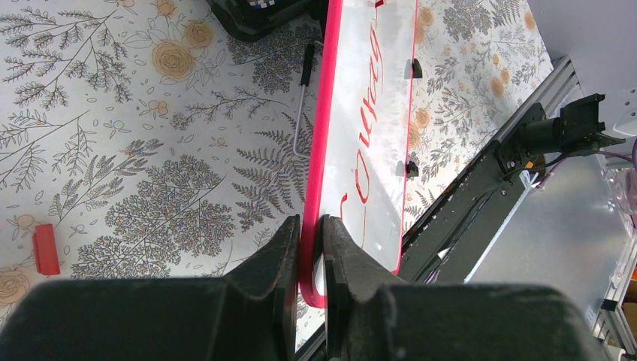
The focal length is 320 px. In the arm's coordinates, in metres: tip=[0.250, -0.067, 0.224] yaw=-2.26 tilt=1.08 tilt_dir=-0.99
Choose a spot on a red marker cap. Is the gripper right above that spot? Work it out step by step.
Red marker cap: pixel (46, 248)
Spot straight below the gripper: (219, 225)
Gap right in the picture ≈ -0.139 m
Gap up in the picture ≈ -0.020 m
Picture right, in the arm's axes = (cos(yaw), sin(yaw)) = (cos(-2.26), sin(-2.26)) = (-0.636, -0.772)
Picture up, in the arm's axes = (-sin(yaw), cos(yaw)) = (0.772, -0.636)
Move = gap right × picture right + gap up × picture up = -0.139 × (-0.636, -0.772) + (-0.020) × (0.772, -0.636) = (0.073, 0.120) m
New position = tip + move = (0.250, -0.067) + (0.073, 0.120) = (0.323, 0.053) m
Distance to move = √(0.073² + 0.120²) = 0.140 m
Lined up (within 0.02 m)? 0.140 ≥ 0.02, so no
